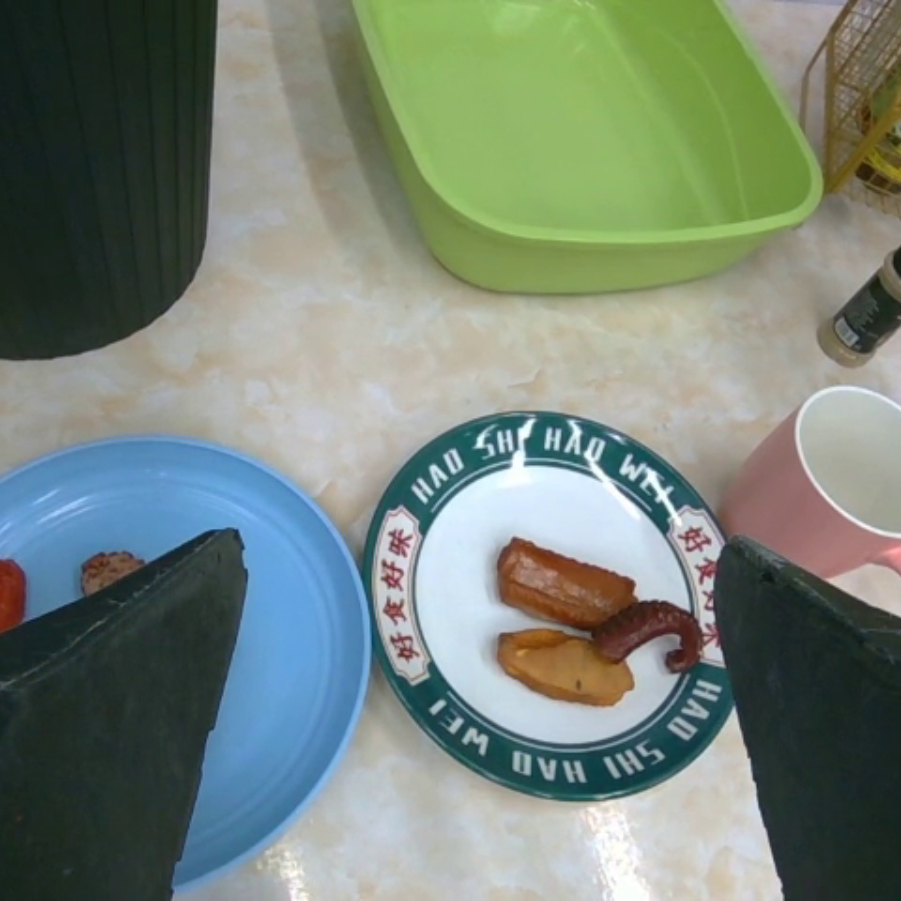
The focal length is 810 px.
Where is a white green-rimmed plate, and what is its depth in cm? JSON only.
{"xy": [537, 477], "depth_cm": 44.6}
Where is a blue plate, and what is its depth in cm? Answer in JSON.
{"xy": [122, 492], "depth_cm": 38.4}
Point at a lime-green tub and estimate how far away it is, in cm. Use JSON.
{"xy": [605, 160], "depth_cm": 59.8}
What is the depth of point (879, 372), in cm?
56.0
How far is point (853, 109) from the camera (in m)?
0.626
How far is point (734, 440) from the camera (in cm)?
50.2
